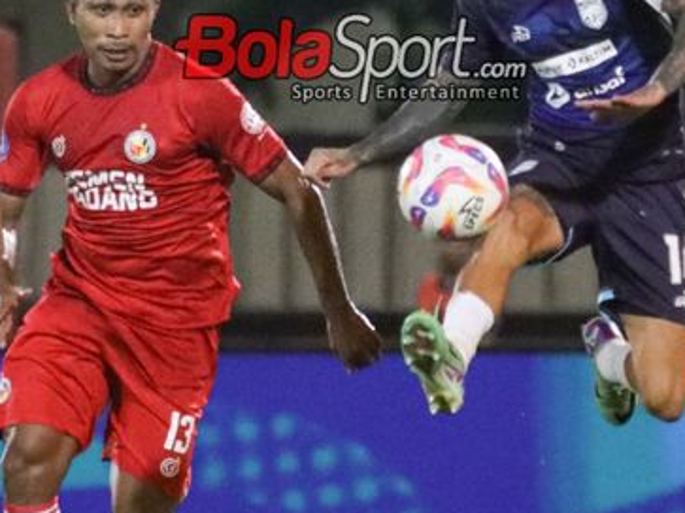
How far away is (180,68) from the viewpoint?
1637 centimetres

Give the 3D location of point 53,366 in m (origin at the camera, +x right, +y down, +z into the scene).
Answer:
(-0.72, 0.27, 15.63)

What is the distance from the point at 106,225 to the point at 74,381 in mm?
714

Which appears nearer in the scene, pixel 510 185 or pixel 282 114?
pixel 510 185

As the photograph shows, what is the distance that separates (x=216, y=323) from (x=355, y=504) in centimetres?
659

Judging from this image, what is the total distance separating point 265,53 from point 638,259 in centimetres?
640

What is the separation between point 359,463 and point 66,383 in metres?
7.54

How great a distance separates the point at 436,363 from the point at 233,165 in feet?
2.43

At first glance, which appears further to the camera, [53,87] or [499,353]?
[499,353]

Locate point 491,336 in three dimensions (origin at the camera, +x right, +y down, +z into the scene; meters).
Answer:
(0.56, 0.30, 23.55)

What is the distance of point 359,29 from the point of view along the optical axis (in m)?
23.9

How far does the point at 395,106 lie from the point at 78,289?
7820 millimetres

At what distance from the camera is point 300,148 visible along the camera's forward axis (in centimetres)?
2380

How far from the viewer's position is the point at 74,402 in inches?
612

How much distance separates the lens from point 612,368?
17.8 m

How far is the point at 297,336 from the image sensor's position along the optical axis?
23797 mm

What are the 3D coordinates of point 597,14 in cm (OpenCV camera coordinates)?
(69, -65, 1691)

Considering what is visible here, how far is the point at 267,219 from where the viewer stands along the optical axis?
23998mm

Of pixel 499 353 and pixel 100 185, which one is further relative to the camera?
pixel 499 353

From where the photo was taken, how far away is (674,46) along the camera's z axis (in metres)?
16.0

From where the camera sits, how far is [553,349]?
2324 centimetres
